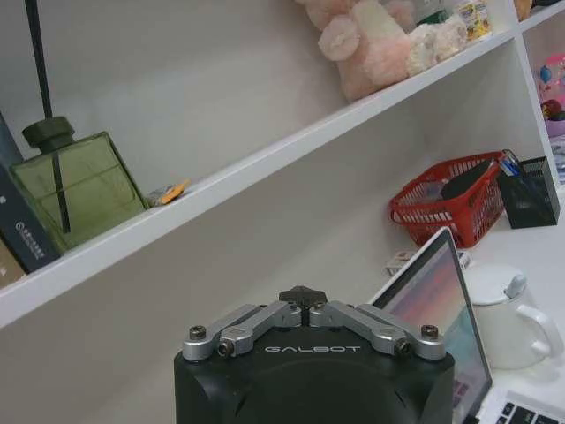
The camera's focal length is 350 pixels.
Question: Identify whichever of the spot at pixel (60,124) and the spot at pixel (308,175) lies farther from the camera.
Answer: spot at pixel (308,175)

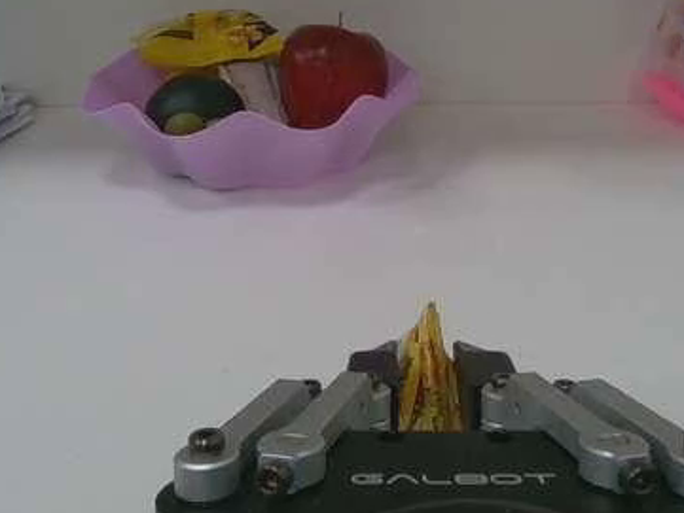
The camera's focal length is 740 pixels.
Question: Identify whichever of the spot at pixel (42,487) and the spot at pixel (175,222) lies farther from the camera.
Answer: spot at pixel (175,222)

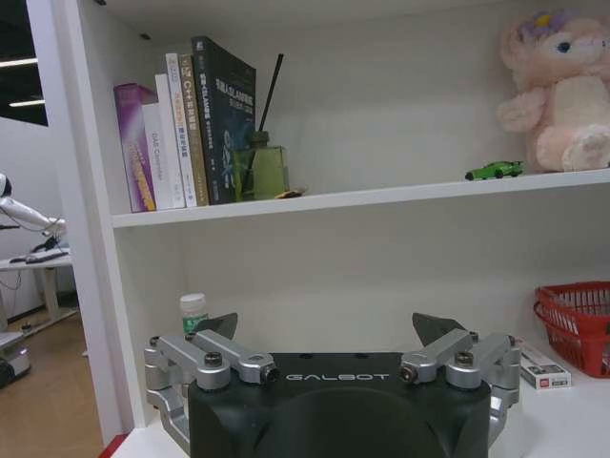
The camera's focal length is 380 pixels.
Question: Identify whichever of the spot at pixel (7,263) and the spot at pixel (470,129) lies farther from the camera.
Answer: spot at pixel (7,263)

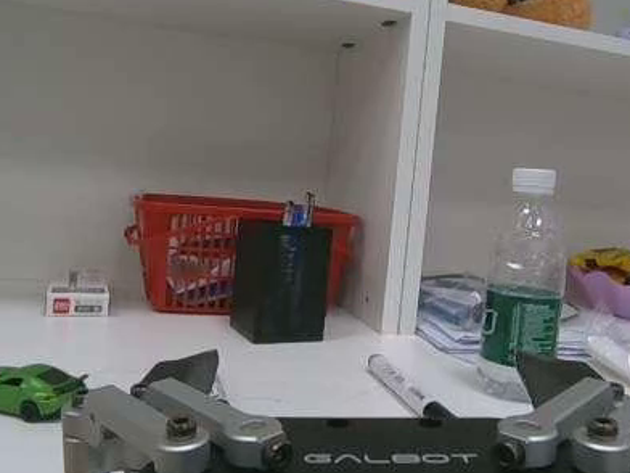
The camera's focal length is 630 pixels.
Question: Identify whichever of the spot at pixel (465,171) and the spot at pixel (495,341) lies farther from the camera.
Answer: spot at pixel (465,171)

